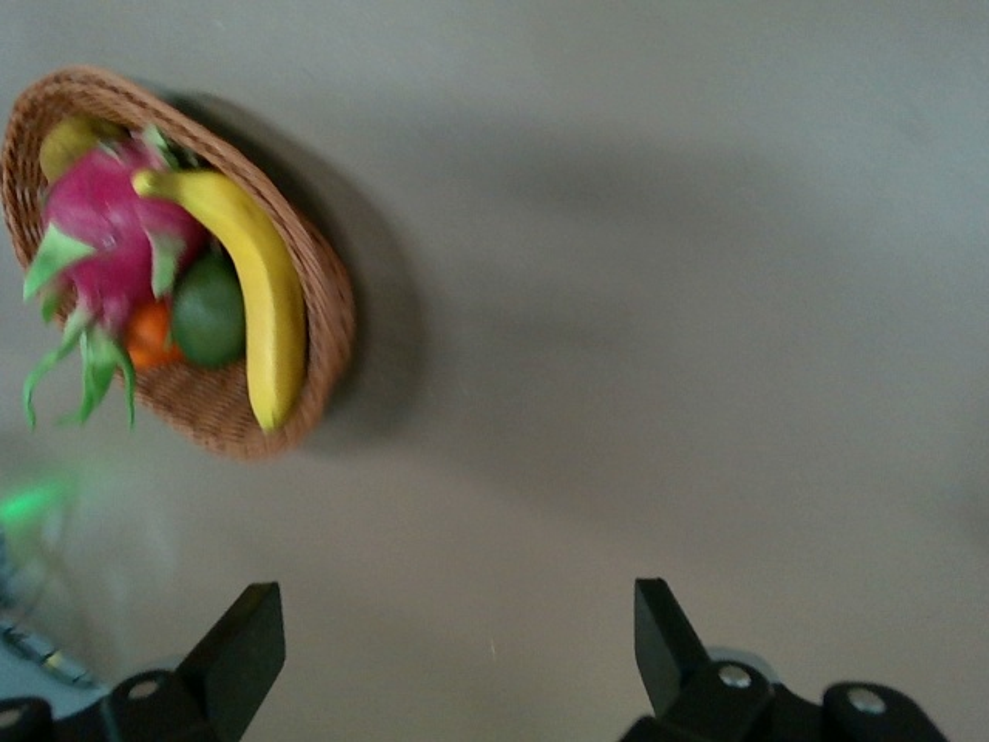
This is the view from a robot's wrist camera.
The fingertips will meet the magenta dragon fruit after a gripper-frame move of 24.7 centimetres to the left, 11.6 centimetres up and 25.5 centimetres forward.
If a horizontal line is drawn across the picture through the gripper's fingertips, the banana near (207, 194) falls above it.
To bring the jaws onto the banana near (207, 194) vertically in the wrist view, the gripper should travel 15.1 centimetres up.
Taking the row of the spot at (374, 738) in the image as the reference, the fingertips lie above it.
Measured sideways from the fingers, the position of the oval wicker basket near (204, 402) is 23.2 centimetres to the left.
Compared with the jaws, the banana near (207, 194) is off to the left.
